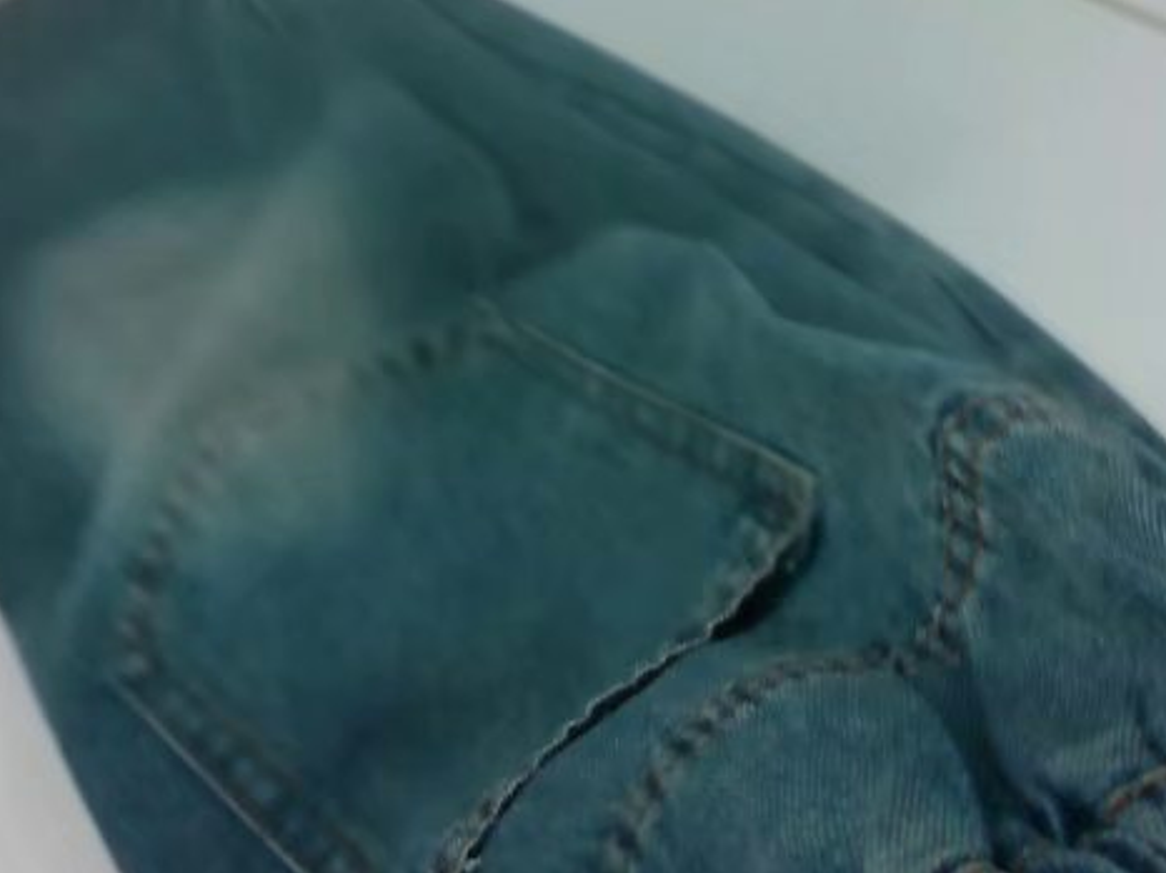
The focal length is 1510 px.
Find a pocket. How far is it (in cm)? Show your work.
Position in the image: (411, 564)
Edges: (217, 790), (606, 369)
Size in pixels = √((606 - 217)² + (790 - 369)²) = 573 px
Physical size ≈ 12.9 cm
Distance from the camera = focal length · physical size / size in pixels = 1510 · 12.9 / 573 = 34.0 cm
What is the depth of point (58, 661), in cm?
35.5
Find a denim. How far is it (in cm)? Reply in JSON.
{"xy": [529, 534], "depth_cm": 34.3}
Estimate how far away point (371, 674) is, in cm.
33.1
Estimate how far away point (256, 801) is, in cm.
32.2
